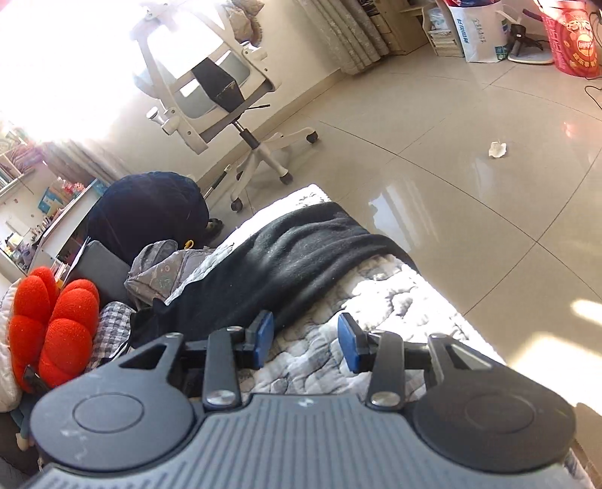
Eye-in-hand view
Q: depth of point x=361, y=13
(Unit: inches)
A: About 54.8 in.
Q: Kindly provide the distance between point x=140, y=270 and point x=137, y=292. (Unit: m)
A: My estimate is 0.094 m.
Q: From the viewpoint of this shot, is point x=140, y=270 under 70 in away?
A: Yes
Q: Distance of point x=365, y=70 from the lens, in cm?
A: The depth is 171.3 cm.
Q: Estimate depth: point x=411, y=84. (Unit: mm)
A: Roughly 1214 mm.
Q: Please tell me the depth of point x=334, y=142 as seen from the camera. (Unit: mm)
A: Its depth is about 1267 mm.
